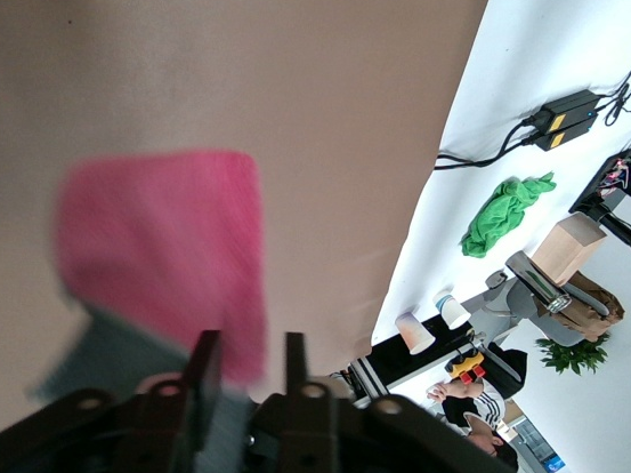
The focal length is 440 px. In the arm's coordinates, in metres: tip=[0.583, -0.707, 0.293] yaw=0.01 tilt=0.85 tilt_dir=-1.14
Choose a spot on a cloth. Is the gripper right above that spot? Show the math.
Cloth: at (158, 237)
Spot straight below the gripper: (192, 237)
Error right in the picture ≈ -0.014 m
Error up in the picture ≈ -0.010 m
Picture right, in the arm's axes = (cos(yaw), sin(yaw)) = (cos(0.01), sin(0.01)) = (1.000, 0.010)
Picture up, in the arm's axes = (-sin(yaw), cos(yaw)) = (-0.010, 1.000)
Move = error right × picture right + error up × picture up = -0.014 × (1.000, 0.010) + (-0.010) × (-0.010, 1.000) = (-0.014, -0.010) m
Target = tip + move = (0.583, -0.707) + (-0.014, -0.010) = (0.569, -0.717) m
Length of the move = √((-0.014)² + (-0.010)²) = 0.017 m
Lined up (within 0.02 m)? 0.017 < 0.02, so yes
